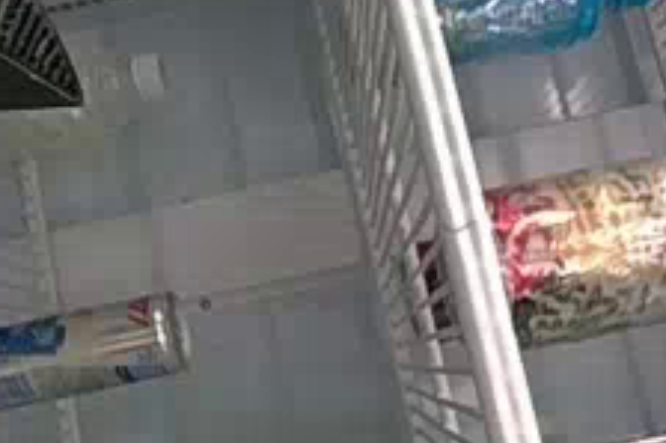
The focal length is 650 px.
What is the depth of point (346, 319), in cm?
56.1
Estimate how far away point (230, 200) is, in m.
0.560
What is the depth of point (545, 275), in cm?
22.9
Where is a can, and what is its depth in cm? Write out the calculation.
Location: (99, 349)
Opposite edges: (66, 316), (82, 395)
Apparent size = sqrt((82 - 66)^2 + (395 - 316)^2) = 81 px
Real size ≈ 4.9 cm
Distance from the camera = focal length * real size / apparent size = 650 * 4.9 / 81 = 39.3 cm
